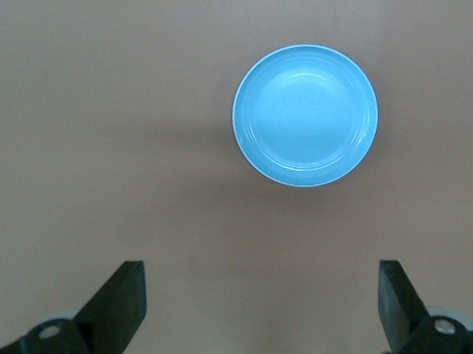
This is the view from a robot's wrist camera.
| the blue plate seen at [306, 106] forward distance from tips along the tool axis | 39.8 centimetres |
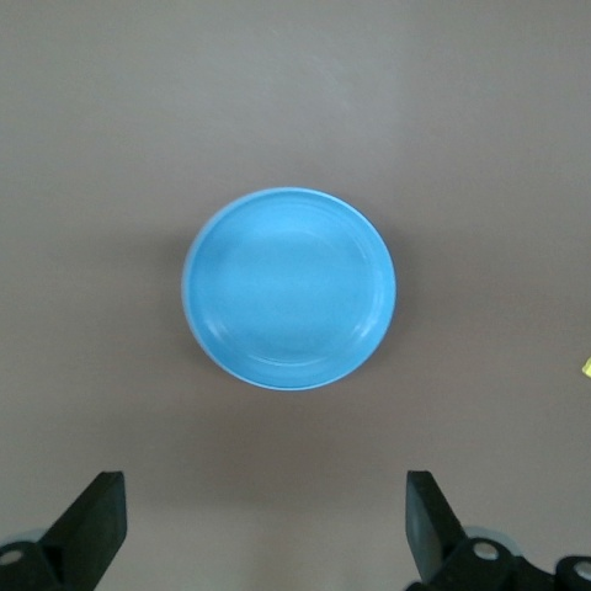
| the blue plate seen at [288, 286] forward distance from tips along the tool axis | 30.4 centimetres |
